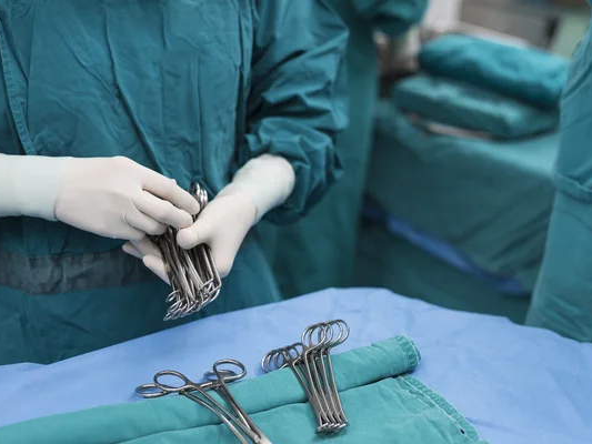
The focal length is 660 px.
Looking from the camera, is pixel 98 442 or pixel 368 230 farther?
pixel 368 230

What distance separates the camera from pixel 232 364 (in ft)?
2.51

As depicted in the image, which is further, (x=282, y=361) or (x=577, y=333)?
(x=577, y=333)

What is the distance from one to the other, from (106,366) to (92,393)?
5 cm

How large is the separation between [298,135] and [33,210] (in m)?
0.40

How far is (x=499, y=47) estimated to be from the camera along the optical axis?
1.79 m

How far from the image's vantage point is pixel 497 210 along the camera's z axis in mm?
1611

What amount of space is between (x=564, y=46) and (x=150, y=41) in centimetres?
212

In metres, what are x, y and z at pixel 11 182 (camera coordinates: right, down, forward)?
(-0.33, -0.05, 0.77)

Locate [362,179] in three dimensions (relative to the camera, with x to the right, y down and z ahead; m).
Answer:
(0.17, -0.11, 1.73)

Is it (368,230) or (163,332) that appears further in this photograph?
(368,230)

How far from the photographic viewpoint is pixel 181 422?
0.65m

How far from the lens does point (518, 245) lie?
1.59m

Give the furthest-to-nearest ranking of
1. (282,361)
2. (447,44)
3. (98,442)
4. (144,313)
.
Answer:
1. (447,44)
2. (144,313)
3. (282,361)
4. (98,442)

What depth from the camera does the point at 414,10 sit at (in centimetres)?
153

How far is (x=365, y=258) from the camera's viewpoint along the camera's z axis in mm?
2065

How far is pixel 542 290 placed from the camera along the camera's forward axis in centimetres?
99

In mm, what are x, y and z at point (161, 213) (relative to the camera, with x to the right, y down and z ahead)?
(-161, -10, 789)

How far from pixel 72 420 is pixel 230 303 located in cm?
41

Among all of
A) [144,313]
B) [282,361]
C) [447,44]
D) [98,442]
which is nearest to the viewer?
[98,442]

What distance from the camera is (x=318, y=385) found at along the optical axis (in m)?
0.71

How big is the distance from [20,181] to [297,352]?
38 cm

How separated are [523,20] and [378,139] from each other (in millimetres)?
1258
